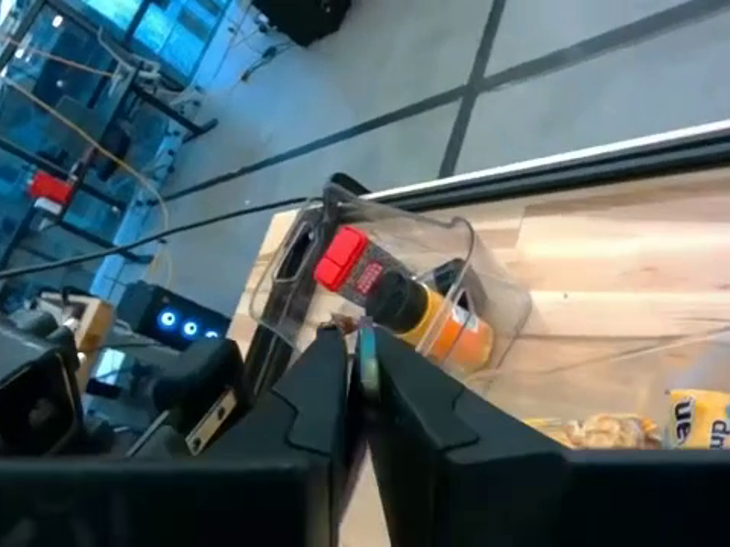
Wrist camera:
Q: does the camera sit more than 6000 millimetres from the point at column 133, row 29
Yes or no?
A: no
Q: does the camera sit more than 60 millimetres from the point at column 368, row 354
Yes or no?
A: yes
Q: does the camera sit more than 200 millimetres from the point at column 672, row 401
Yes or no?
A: yes
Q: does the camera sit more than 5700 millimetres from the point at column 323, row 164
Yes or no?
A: no
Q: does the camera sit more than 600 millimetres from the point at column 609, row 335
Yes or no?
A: no
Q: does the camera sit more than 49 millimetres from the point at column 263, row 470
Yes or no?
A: no
